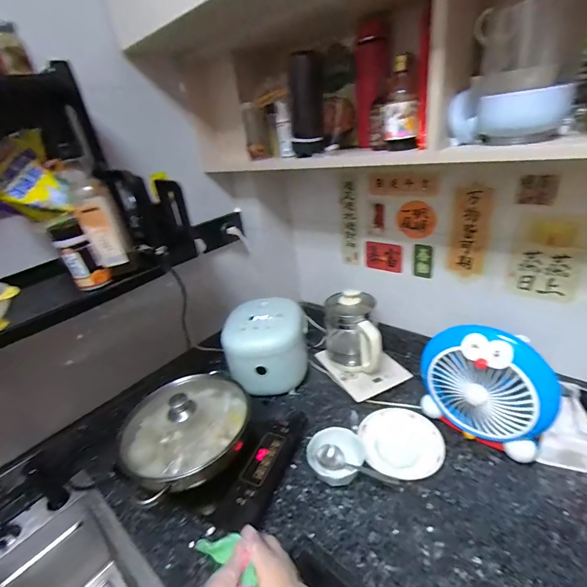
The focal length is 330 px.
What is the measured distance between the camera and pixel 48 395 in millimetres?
1072

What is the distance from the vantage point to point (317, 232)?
1.070 meters

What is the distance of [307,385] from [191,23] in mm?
870

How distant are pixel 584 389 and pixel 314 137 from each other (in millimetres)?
779

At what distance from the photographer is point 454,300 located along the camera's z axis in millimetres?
819

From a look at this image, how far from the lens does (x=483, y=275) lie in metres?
0.754

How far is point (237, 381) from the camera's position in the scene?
2.695ft

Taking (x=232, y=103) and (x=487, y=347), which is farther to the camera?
(x=232, y=103)

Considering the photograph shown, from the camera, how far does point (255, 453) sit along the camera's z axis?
0.684 m

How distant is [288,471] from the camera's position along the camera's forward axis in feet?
2.271

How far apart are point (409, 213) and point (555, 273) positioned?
321mm

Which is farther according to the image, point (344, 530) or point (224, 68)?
point (224, 68)

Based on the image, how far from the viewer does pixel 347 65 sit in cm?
70.0

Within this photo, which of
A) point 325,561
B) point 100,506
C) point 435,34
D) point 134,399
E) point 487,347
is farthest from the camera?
point 134,399

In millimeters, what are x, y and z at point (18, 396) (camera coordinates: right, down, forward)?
(-862, 322, 1034)

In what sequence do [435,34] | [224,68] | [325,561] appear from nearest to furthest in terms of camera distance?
[435,34]
[325,561]
[224,68]

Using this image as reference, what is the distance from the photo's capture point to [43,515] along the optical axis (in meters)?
0.677

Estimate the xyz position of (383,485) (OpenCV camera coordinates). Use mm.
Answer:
(178, 380, 651)

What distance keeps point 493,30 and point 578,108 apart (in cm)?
17.3

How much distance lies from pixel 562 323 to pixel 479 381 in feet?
0.945

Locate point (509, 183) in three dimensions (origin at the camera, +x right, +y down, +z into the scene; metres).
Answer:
(0.420, -0.215, 0.641)

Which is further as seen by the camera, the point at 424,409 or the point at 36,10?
the point at 424,409

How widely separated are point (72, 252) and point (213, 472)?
47.9 cm
